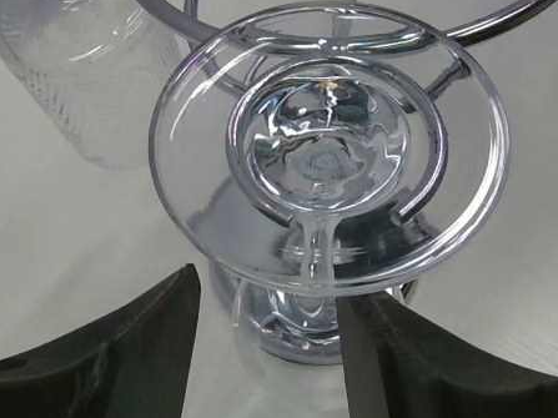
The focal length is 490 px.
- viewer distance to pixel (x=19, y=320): 32cm
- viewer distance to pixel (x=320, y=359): 31cm
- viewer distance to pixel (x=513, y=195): 37cm
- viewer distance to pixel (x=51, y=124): 40cm
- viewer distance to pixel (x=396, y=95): 13cm
